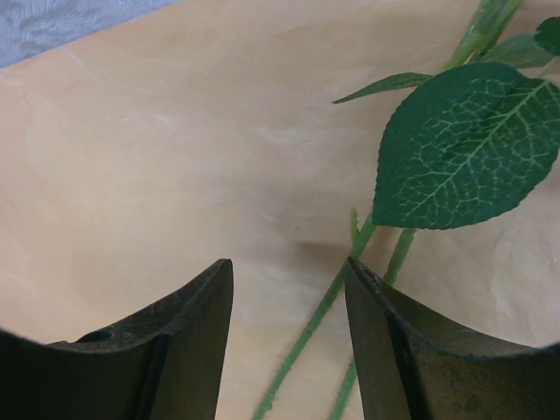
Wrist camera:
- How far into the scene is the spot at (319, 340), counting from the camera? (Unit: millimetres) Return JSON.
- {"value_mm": 180}
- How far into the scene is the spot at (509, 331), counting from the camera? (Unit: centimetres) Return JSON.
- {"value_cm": 14.8}
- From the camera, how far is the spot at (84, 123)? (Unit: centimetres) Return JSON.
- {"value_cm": 19.2}
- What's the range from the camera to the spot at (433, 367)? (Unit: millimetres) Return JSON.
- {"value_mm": 56}
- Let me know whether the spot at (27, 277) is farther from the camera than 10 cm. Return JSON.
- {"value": true}
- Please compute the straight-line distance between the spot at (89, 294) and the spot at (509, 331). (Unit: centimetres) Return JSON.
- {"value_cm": 22.5}
